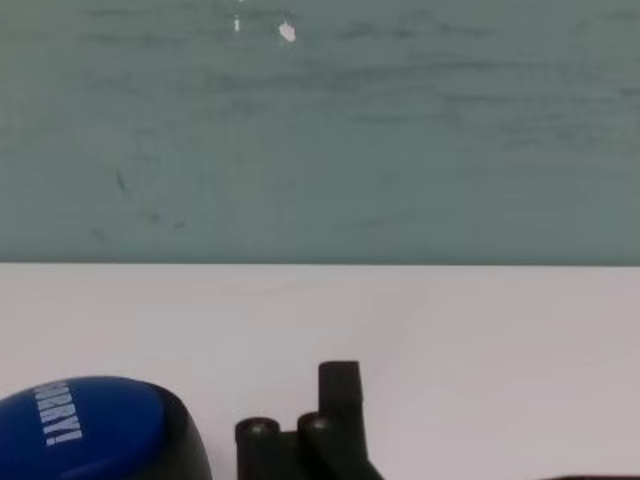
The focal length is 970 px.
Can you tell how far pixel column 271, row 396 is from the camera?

Looks like 38.7cm.

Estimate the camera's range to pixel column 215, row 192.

The depth is 52.7cm.

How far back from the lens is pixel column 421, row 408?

The depth is 36.6cm.

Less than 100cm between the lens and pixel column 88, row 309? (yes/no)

yes

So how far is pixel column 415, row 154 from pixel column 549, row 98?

Straight line: 7.1cm.

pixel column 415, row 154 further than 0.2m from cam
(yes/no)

yes

